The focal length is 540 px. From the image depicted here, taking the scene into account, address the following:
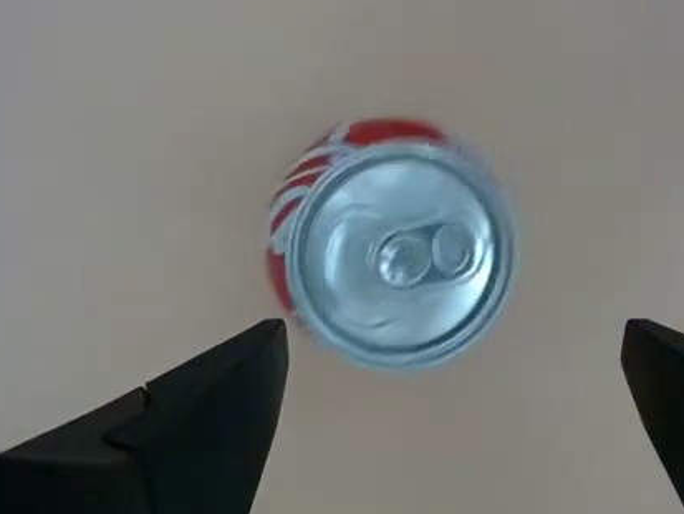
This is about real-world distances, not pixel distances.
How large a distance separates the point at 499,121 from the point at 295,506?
20.3cm

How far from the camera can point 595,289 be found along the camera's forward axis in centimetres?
26.3

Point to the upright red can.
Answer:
[390, 249]

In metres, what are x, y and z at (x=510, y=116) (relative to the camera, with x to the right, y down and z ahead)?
(0.078, -0.065, 0.240)

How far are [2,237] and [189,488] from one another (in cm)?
18.6

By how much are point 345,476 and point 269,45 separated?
197 millimetres

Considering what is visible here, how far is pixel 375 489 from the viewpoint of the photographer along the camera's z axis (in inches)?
10.34

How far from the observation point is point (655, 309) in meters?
0.272

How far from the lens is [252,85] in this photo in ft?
0.735

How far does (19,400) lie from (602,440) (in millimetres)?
279

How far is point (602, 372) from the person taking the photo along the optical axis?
0.273 m

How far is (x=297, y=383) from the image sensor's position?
247mm

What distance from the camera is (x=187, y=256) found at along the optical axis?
0.756 feet

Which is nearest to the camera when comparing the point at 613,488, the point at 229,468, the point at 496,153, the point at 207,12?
the point at 229,468

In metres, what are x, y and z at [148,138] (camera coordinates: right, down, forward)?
(-0.076, -0.047, 0.221)

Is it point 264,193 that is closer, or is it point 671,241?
point 264,193

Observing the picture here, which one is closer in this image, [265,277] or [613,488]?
[265,277]

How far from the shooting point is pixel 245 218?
0.231 metres
